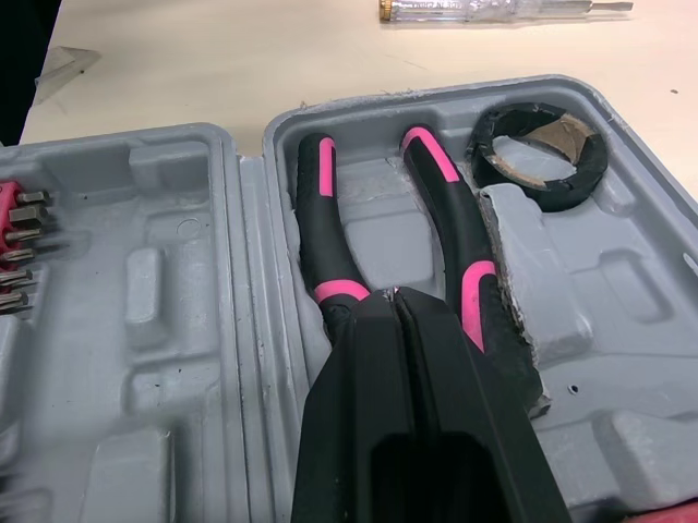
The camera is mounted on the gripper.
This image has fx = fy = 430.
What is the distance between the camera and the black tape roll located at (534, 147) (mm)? 150
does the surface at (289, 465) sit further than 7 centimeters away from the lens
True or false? true
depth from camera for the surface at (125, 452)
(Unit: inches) 3.5
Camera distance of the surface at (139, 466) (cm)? 8.8
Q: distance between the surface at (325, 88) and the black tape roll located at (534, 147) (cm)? 8.8
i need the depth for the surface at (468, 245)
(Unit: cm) 11.5
